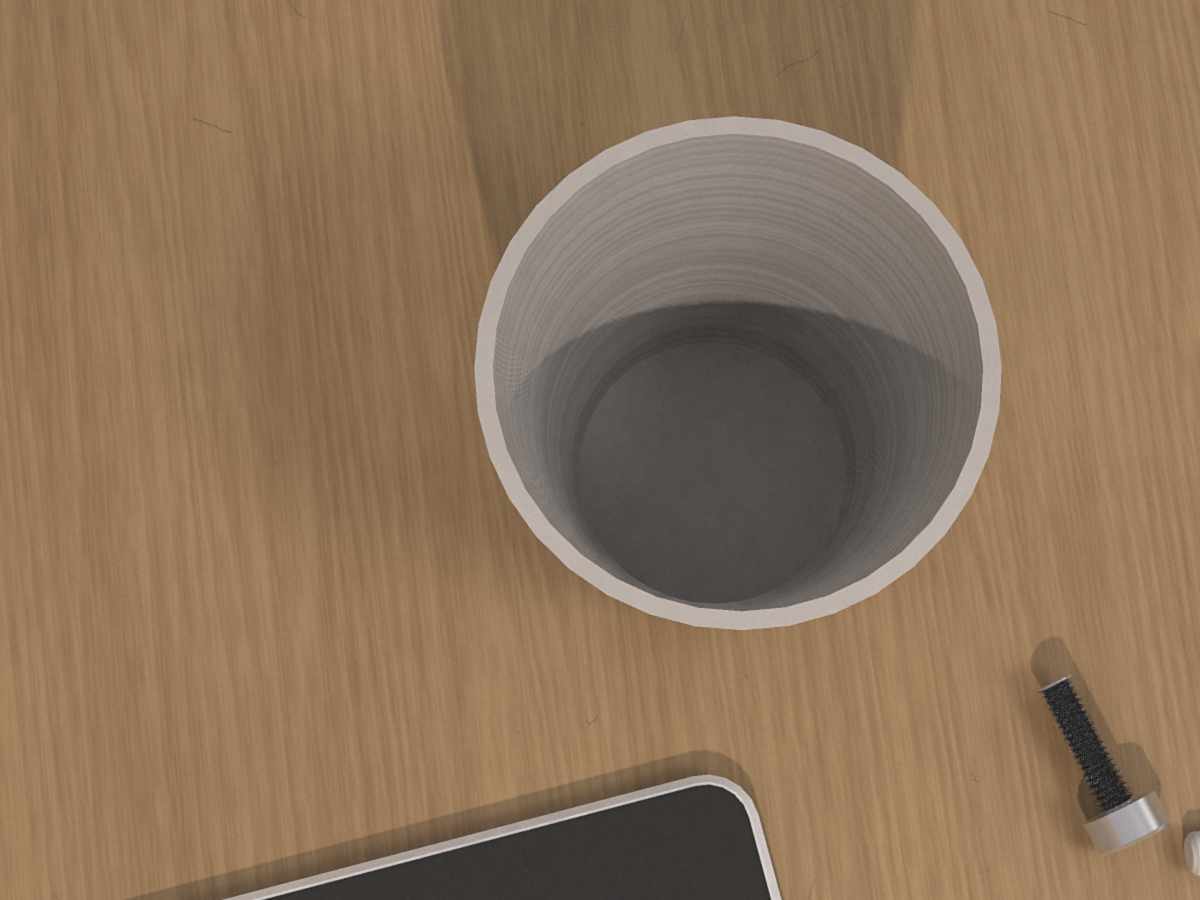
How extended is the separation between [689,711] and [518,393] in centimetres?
9.3

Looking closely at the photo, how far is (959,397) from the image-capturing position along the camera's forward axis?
376 mm

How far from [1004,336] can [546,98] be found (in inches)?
4.25

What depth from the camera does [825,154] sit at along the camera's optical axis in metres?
0.372

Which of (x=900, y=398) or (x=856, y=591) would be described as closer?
(x=856, y=591)

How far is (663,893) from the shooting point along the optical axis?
43.3 cm

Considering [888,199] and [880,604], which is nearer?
[888,199]

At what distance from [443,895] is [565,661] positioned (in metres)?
0.052

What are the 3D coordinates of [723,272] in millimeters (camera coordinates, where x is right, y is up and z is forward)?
(23, 34, 425)

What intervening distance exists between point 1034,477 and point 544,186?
118mm

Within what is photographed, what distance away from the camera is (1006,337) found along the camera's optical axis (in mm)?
463

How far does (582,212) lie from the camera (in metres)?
0.378

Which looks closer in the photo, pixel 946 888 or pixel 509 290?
pixel 509 290

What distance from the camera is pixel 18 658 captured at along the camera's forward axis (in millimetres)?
450

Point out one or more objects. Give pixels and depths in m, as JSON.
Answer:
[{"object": "bolt", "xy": [1117, 803], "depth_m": 0.434}]

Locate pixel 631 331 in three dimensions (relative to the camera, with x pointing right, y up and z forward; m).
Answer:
(0.006, 0.023, 0.440)

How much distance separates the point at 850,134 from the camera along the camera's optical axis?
18.55 inches

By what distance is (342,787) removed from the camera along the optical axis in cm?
44.5
